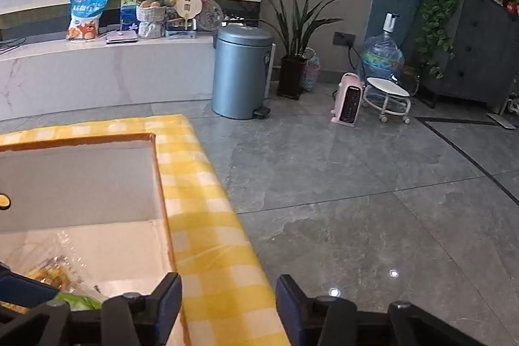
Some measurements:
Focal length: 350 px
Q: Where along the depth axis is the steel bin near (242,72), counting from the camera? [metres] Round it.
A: ~1.43 m
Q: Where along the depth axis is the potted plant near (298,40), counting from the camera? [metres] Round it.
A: ~1.67 m
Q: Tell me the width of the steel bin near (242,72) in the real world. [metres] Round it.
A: ~0.25 m
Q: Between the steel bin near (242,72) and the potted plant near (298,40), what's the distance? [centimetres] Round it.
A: ~49 cm
